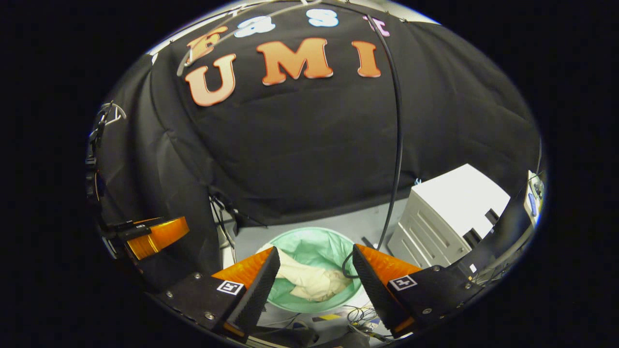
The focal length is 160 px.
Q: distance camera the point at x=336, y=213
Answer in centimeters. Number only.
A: 116
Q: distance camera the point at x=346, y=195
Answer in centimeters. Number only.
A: 112
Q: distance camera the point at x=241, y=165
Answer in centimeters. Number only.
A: 88
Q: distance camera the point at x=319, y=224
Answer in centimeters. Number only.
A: 112
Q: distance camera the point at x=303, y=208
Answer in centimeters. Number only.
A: 114
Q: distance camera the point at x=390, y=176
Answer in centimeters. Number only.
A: 108
